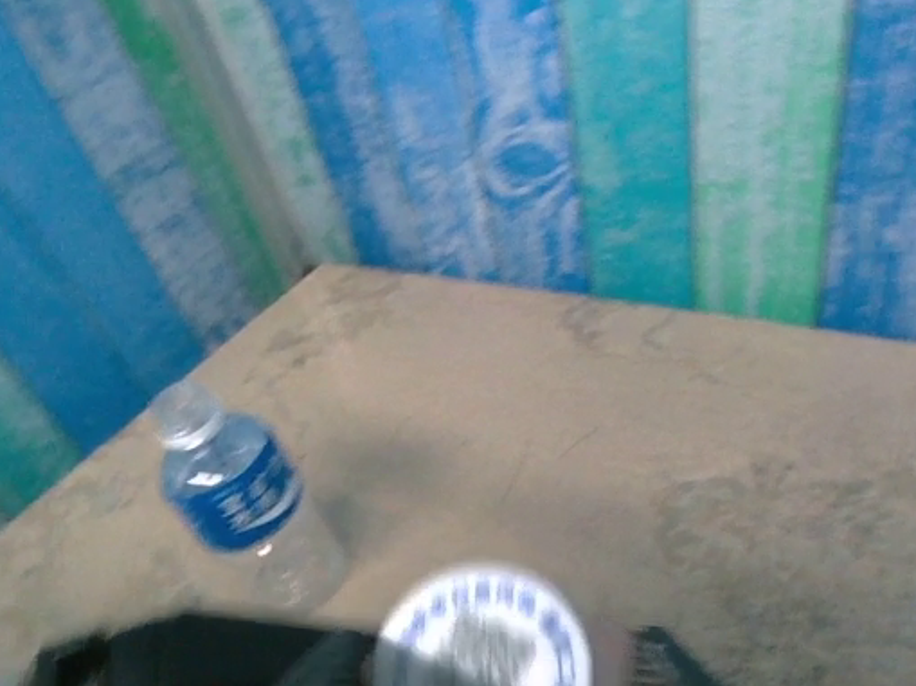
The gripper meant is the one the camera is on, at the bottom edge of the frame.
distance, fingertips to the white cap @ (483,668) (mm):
9
